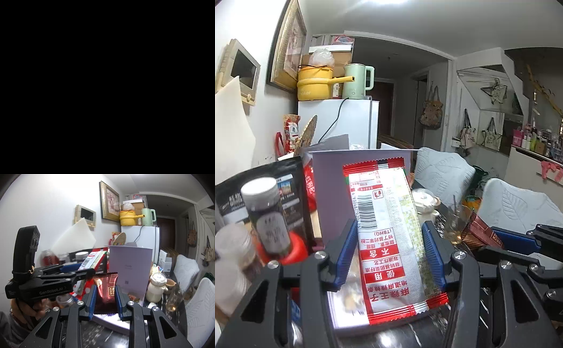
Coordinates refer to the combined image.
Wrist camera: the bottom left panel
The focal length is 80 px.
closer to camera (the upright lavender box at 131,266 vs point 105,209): The upright lavender box at 131,266
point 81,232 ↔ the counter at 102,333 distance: 61 cm
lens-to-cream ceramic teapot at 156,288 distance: 33 cm
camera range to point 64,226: 44 cm
